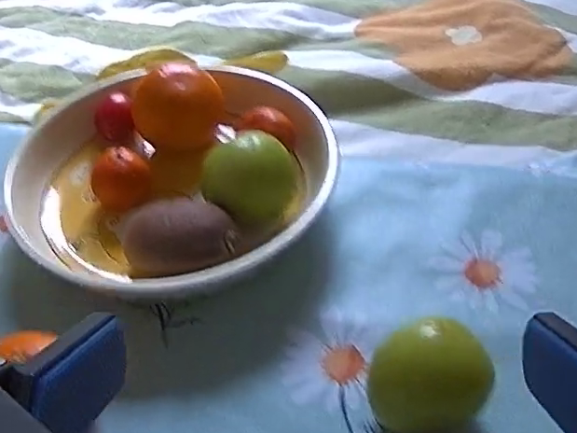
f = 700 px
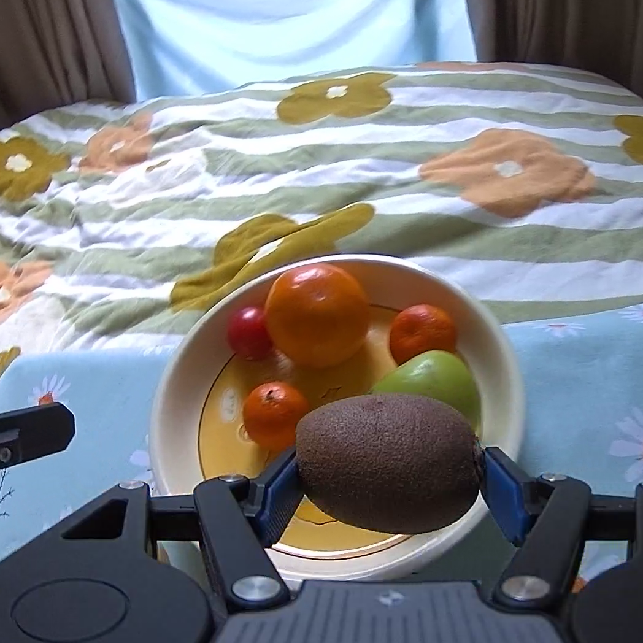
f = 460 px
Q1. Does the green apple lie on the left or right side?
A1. right

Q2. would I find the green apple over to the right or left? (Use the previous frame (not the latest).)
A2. right

